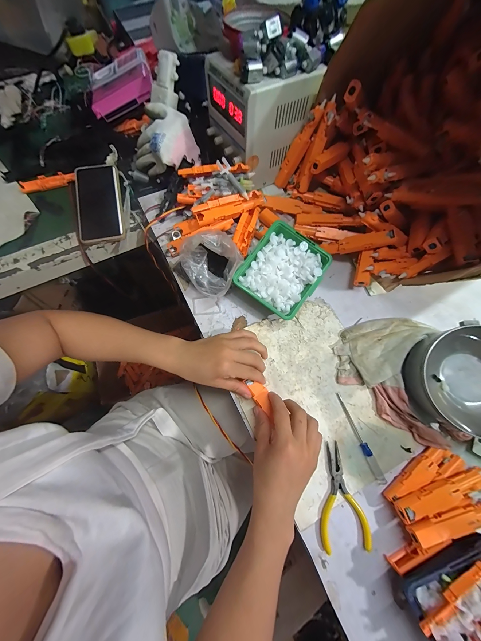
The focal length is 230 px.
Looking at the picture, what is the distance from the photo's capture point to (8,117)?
0.507 m

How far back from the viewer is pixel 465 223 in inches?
12.67

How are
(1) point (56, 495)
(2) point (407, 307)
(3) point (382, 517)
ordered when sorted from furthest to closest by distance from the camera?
(2) point (407, 307) → (3) point (382, 517) → (1) point (56, 495)

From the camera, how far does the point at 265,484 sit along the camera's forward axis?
0.828 feet

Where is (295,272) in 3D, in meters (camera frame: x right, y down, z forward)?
(0.086, -0.075, 0.352)

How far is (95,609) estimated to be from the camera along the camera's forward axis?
164 millimetres

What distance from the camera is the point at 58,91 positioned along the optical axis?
1.677 feet

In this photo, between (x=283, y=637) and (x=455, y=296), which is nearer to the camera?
(x=455, y=296)

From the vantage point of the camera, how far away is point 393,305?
0.392m

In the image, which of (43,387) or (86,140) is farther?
(43,387)

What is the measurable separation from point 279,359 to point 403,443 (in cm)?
21.7

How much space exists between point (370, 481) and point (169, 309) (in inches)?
26.09

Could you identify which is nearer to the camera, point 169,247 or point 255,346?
point 255,346

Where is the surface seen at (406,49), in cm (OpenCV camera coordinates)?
(23.4, -38.3, 31.9)

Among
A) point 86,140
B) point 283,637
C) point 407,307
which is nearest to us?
point 407,307

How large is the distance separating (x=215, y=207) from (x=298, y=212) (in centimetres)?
15.5

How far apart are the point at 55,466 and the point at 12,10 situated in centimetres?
86.0

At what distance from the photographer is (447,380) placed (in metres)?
0.326

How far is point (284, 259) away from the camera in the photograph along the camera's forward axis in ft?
1.167

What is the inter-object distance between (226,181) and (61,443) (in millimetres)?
410

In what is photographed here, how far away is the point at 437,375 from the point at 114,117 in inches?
28.98

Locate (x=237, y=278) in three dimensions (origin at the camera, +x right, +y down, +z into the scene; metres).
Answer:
(-0.005, -0.064, 0.342)

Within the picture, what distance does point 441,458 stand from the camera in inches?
12.46
